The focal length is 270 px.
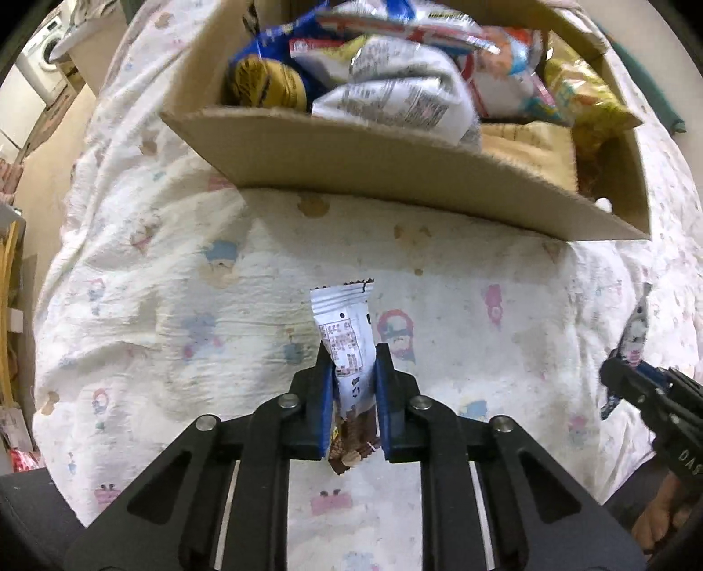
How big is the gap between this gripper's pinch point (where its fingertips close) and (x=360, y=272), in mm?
45

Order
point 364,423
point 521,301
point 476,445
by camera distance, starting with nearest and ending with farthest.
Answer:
point 476,445 → point 364,423 → point 521,301

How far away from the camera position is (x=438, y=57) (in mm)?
91

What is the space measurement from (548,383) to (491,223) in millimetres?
126

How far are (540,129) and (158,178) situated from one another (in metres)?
0.26

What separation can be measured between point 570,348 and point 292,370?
20.6cm

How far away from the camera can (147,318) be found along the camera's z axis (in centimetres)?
12.8

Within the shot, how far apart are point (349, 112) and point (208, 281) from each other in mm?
109

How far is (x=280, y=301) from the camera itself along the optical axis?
139 mm

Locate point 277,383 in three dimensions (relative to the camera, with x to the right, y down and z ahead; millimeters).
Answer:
(-39, 52, 129)

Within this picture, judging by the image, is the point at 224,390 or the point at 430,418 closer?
the point at 430,418

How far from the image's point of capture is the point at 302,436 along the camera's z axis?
6.7 centimetres

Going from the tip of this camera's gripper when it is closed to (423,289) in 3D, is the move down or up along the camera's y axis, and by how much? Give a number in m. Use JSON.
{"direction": "up", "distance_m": 0.031}

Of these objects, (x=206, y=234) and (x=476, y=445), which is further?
(x=206, y=234)

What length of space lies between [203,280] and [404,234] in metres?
0.12

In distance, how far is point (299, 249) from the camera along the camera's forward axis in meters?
0.15

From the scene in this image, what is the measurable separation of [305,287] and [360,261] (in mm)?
34

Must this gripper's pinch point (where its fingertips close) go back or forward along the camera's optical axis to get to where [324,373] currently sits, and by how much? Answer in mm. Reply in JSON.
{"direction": "back", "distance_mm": 37}

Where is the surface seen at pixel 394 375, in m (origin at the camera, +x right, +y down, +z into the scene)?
(0.015, 0.034, 0.095)

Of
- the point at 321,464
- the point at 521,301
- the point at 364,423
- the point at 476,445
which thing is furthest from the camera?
the point at 521,301

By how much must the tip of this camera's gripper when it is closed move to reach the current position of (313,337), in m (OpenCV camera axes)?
(-0.021, -0.006, 0.007)

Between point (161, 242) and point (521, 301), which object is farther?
point (521, 301)

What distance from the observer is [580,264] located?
0.18 meters

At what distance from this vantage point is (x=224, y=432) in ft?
0.21

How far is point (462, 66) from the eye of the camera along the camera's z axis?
139mm

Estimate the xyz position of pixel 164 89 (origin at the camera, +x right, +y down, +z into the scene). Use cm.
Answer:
(-18.2, -18.5, 16.1)

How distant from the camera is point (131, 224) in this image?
13.6cm
